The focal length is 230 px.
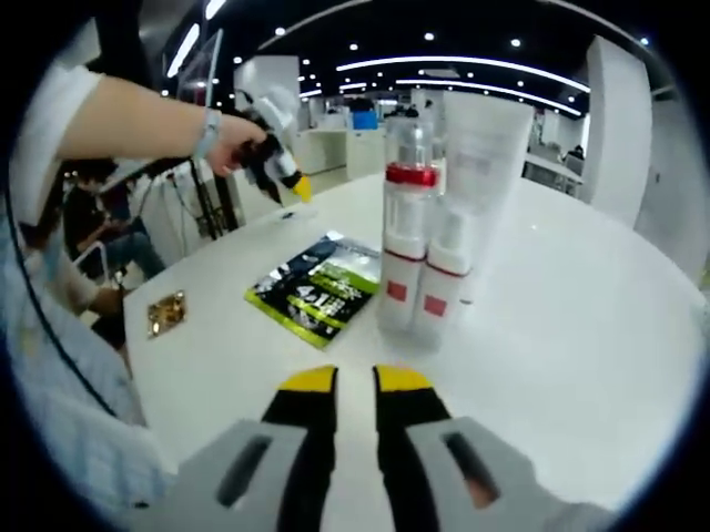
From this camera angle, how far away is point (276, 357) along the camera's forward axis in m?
0.182

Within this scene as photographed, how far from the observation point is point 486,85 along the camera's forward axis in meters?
3.301

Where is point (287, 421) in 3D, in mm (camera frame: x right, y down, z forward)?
(-24, 55, 65)

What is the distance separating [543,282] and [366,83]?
583.3 cm

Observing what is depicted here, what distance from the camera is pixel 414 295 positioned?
0.161m

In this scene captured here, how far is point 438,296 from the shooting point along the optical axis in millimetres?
144

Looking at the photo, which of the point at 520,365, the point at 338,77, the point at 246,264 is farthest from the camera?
the point at 338,77

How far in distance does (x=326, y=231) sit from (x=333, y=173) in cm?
327.0

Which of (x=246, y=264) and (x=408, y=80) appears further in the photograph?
(x=408, y=80)

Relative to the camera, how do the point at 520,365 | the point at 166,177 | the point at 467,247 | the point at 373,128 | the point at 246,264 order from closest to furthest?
the point at 467,247 → the point at 520,365 → the point at 246,264 → the point at 166,177 → the point at 373,128

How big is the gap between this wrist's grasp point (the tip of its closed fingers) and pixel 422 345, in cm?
7.5

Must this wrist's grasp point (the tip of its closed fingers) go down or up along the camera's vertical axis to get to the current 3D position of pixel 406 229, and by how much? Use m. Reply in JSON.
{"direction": "up", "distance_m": 0.076}

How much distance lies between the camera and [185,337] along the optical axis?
0.622 ft

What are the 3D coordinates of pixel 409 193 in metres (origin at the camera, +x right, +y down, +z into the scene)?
(0.035, -0.045, 0.142)

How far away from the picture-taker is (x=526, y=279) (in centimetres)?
24.9

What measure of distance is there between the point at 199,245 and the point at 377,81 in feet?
17.223

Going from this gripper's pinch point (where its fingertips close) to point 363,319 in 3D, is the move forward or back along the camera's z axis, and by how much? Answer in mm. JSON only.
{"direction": "forward", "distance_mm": 89}

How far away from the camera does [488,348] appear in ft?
0.582

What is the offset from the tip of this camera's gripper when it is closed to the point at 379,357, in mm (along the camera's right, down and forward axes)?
(9, 23, 54)

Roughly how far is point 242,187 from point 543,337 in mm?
2034

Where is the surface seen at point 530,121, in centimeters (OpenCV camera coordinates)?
(10.5, -8.6, 8.9)

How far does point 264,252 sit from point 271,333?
0.492 ft

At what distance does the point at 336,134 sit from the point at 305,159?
61.5cm

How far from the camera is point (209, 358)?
6.84 inches

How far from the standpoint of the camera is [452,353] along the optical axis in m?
0.179

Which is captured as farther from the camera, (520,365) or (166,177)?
(166,177)

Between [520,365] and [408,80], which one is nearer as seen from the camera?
[520,365]
